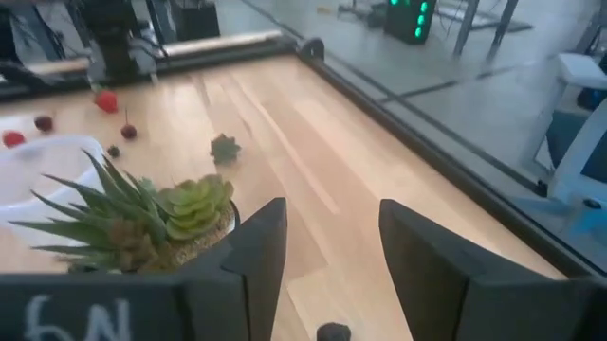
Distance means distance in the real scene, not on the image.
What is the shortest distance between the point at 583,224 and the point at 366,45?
2887 millimetres

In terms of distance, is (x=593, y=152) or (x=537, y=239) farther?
(x=593, y=152)

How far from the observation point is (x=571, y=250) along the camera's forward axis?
11.61 inches

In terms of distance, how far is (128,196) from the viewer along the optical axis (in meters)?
0.235

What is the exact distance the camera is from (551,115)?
3.645 feet

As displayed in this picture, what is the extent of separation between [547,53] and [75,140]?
4.420 meters

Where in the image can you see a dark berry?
(332, 332)

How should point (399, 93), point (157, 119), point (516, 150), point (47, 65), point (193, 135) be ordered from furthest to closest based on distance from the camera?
point (399, 93), point (516, 150), point (47, 65), point (157, 119), point (193, 135)

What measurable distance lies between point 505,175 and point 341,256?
6.306 ft

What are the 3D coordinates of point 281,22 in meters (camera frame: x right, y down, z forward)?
(-0.288, -2.010, 4.122)

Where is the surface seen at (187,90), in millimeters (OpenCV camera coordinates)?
(-222, -155, 587)

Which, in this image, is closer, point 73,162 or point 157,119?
point 73,162

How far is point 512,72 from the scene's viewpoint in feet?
9.817

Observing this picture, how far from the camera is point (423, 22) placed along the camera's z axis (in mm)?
3366

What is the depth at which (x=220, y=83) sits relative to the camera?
1.997 feet

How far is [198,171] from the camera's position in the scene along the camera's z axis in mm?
402

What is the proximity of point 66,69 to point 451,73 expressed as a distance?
10.312ft

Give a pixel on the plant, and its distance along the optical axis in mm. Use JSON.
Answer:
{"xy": [153, 217], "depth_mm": 224}

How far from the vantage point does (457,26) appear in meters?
3.658
